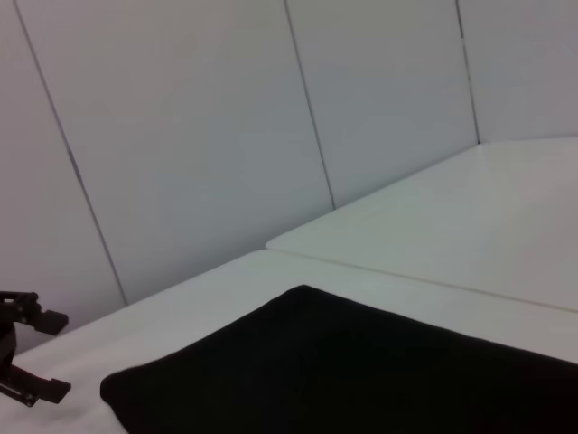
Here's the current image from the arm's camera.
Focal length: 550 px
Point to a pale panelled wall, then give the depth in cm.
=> (181, 136), 84.4 cm
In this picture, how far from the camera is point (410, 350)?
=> Point (410, 350) has a depth from the camera of 45.8 cm.
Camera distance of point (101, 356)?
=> From the lens, point (101, 356) is about 61.7 cm away.
